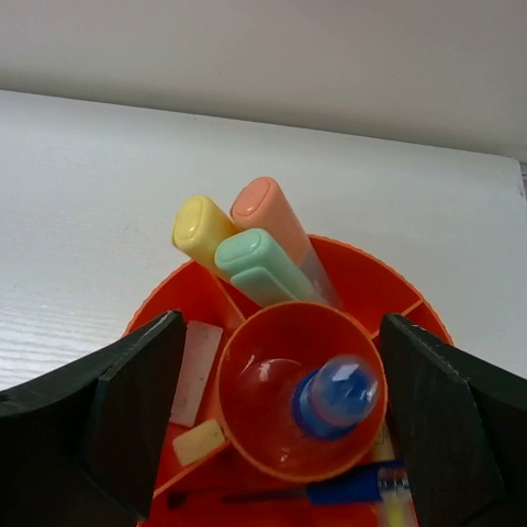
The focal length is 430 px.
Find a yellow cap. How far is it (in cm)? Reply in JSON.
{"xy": [201, 225], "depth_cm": 15.6}
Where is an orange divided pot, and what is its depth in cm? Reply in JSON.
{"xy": [372, 291], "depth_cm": 21.2}
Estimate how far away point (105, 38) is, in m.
0.300
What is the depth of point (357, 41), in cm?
28.8
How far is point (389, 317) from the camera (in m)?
0.138
